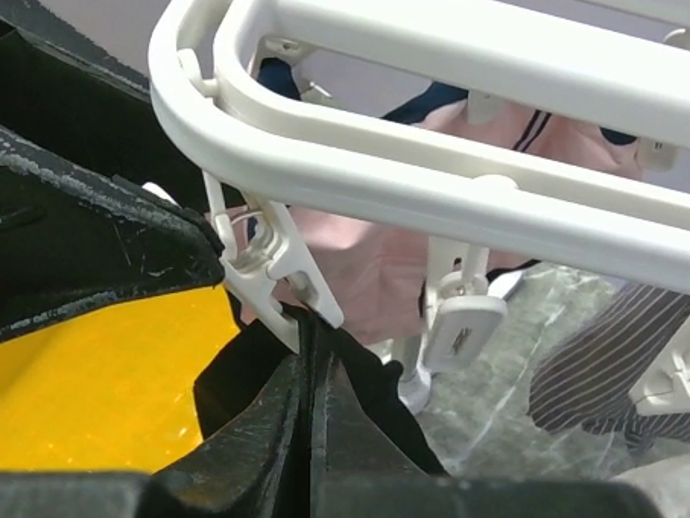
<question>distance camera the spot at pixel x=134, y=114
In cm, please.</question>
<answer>13.0 centimeters</answer>
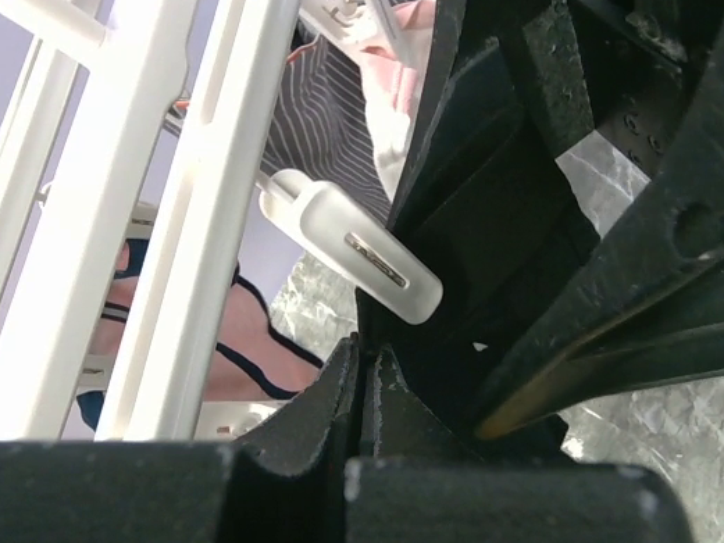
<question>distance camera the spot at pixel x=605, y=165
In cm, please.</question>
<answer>52.4 centimeters</answer>
